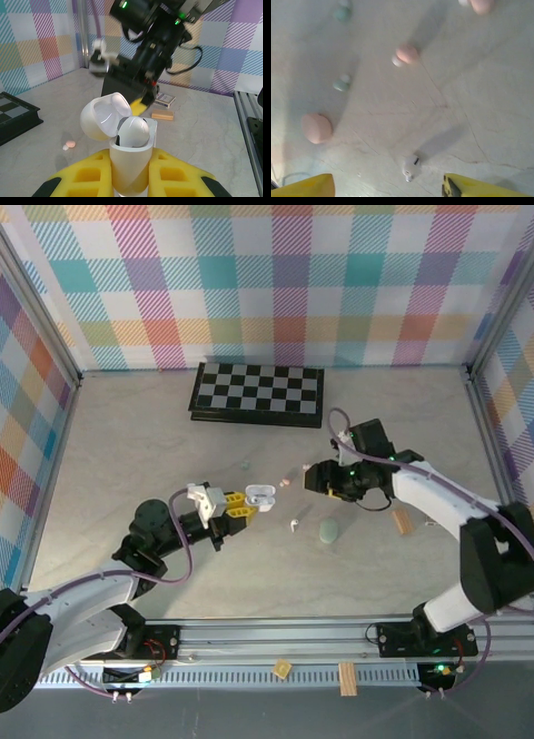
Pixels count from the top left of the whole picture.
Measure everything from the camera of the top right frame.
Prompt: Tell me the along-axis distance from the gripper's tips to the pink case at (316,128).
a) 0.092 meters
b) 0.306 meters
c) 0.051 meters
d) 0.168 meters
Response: d

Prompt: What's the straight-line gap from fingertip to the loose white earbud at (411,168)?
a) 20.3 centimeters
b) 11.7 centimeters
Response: b

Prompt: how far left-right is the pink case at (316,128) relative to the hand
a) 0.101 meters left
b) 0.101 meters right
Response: a

